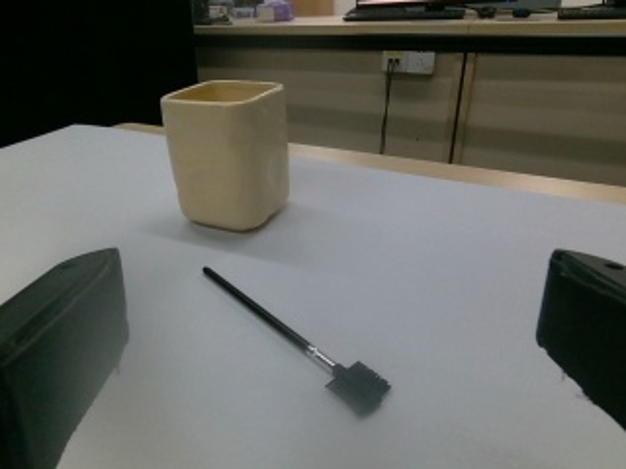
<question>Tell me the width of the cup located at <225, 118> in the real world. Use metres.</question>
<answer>0.095m</answer>
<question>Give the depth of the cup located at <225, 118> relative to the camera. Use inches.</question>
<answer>12.1in</answer>
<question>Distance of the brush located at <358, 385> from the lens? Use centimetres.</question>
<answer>21.4cm</answer>
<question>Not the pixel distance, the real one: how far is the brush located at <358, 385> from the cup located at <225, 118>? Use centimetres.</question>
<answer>20.3cm</answer>
